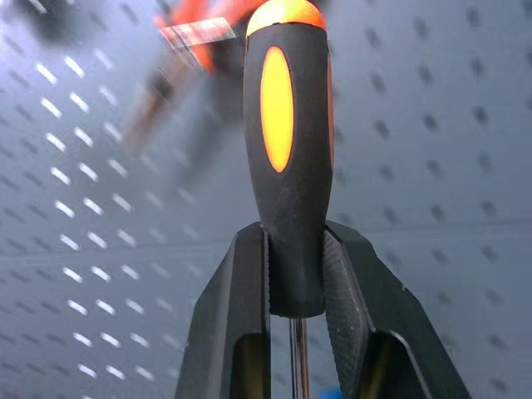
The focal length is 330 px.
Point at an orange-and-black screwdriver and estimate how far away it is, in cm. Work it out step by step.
Position in the image: (287, 64)
Opposite edges: (256, 199), (328, 199)
Apparent size = 328 - 256 = 72 px
True size ≈ 1.9 cm
Distance from the camera = focal length * true size / apparent size = 330 * 1.9 / 72 = 8.7 cm
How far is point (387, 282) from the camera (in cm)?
6.9
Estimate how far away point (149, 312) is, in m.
0.23
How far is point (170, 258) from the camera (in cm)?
21.5
